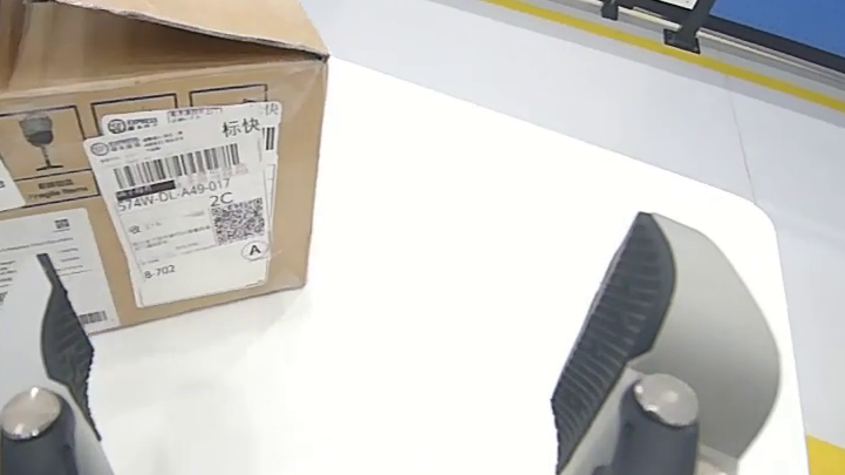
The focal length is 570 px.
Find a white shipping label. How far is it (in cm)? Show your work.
Pixel: (188, 182)
Endpoints: (113, 214), (275, 189)
Apparent size = √((275 - 113)² + (214 - 189)²) = 164 px
Actual size ≈ 7.7 cm
Depth = focal length × actual size / apparent size = 570 × 7.7 / 164 = 26.8 cm
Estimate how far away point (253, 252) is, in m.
0.32
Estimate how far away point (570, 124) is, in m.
1.69
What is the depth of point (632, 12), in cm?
227.3
